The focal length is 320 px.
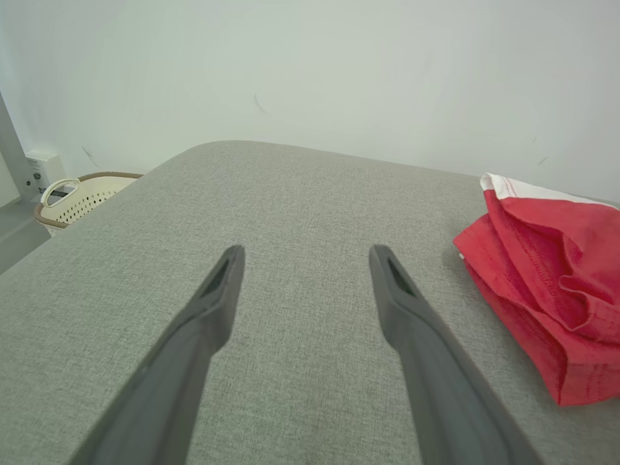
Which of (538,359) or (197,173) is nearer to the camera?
(538,359)

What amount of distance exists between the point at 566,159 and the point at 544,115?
0.310ft

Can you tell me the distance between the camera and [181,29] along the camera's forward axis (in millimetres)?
574

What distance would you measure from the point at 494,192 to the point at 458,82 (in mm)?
382

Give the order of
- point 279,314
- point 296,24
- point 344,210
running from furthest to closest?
point 296,24, point 344,210, point 279,314

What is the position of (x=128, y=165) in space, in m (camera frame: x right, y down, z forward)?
(-0.432, -0.160, 0.728)

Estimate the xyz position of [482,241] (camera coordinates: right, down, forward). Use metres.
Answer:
(0.125, 0.007, 0.229)

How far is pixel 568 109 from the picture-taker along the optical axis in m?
0.52

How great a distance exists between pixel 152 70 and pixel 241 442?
2.280 ft

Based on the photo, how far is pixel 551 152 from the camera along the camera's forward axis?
1.833 ft

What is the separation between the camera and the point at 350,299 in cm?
21.9

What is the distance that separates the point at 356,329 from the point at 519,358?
103mm

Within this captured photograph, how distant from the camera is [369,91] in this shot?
56.6cm

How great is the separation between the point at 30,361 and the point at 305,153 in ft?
1.21

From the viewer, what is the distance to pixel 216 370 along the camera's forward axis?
0.17 m

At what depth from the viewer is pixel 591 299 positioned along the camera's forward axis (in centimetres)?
16.9

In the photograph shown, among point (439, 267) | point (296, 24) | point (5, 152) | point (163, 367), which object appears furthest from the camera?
point (5, 152)

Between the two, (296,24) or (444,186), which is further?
(296,24)

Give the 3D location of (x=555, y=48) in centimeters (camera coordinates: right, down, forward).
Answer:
(38.1, -28.8, 48.6)

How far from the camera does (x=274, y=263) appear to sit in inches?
9.54

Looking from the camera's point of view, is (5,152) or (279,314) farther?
(5,152)

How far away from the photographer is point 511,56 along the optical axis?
0.50 m

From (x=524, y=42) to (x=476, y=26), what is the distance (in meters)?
0.08
